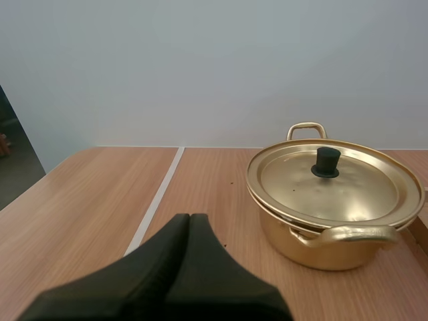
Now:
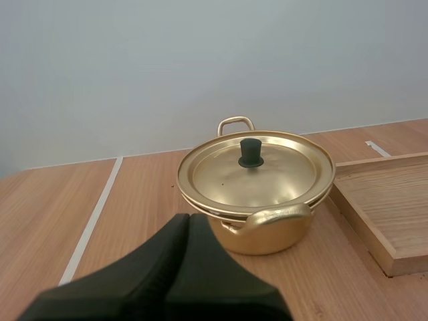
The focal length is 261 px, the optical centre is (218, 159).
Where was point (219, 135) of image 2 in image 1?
[289, 138]
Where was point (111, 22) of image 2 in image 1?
[196, 16]
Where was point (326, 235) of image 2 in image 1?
[397, 263]
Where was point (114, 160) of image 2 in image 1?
[176, 149]
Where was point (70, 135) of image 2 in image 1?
[140, 120]
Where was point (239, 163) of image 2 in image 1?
[312, 171]
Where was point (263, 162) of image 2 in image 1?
[338, 174]
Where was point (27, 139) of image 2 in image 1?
[103, 119]
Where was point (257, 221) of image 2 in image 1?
[336, 236]
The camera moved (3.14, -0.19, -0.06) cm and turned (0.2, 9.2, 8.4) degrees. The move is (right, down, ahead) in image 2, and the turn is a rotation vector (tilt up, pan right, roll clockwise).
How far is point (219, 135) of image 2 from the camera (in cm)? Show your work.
In image 1: (289, 138)
Lens distortion: small
Without the rotation = (289, 138) rotated by (-0.2, -9.2, -8.4) degrees = (242, 133)
Parallax in x = 242 - 219 = 23 px
Pixels from centre = 242 - 218 = 24 px
Depth = (focal length * move right - pixels from centre * move ahead) / parallax = (261 * 3.14 - 24 * (-0.06)) / 23 = (819.54 - (-1.44)) / 23 = 820.98 / 23 = 35.7 cm
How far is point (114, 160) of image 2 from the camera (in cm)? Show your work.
In image 1: (176, 149)
Lens distortion: small
Without the rotation = (176, 149) rotated by (-0.2, -9.2, -8.4) degrees = (131, 159)
Parallax in x = 131 - 114 = 17 px
Pixels from centre = 131 - 218 = -87 px
Depth = (focal length * move right - pixels from centre * move ahead) / parallax = (261 * 3.14 - (-87) * (-0.06)) / 17 = (819.54 - 5.22) / 17 = 814.32 / 17 = 47.9 cm
